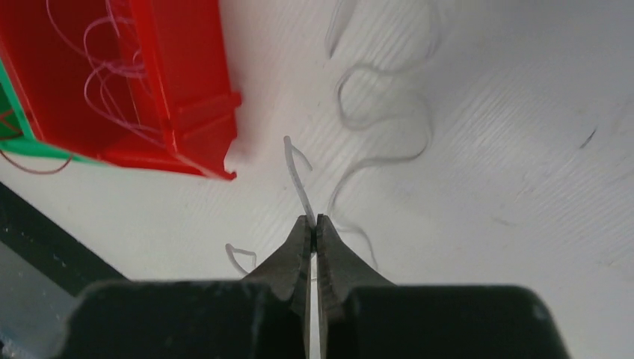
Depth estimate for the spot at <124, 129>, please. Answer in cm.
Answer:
26.6 centimeters
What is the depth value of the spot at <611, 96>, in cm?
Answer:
17.0 centimeters
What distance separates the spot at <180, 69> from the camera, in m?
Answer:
0.185 meters
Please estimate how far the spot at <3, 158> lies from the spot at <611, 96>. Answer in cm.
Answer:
57.9 centimeters
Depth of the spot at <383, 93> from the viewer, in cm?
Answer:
20.8 centimeters
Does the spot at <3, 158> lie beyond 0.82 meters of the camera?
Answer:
No
